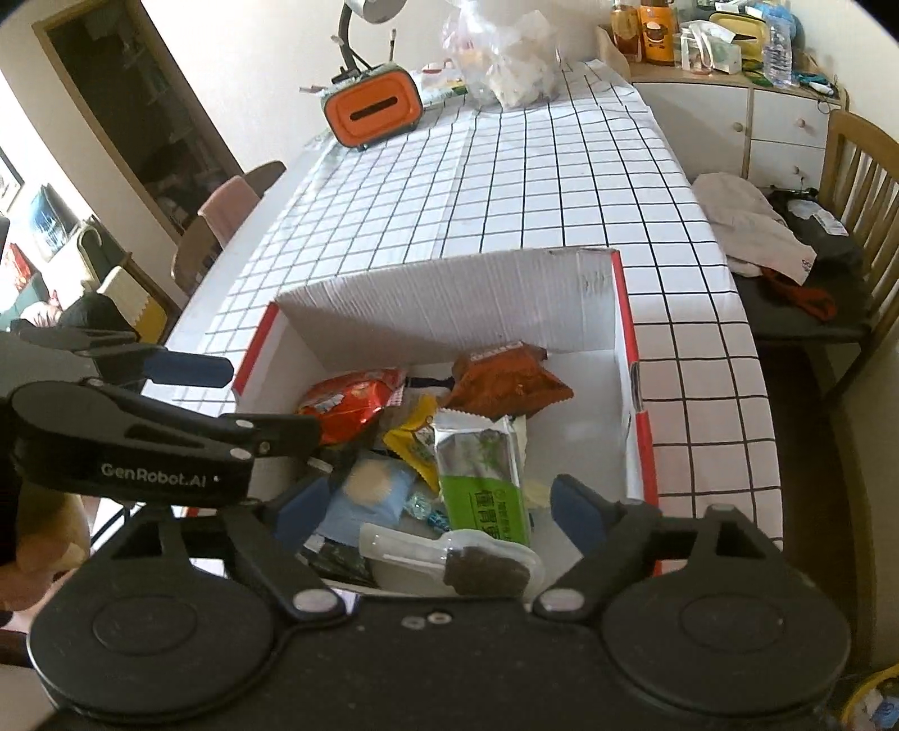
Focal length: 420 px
depth check: the green packet vs the cluttered sideboard located at (719, 122), which is farther
The cluttered sideboard.
How wide does the green packet measure in cm?
~4.9 cm.
For the log: distance between the cluttered sideboard located at (719, 122) and the green packet located at (478, 457) in cm?
~95.9 cm.
What would the green packet measure tip to tip in cm?
~7.3 cm.
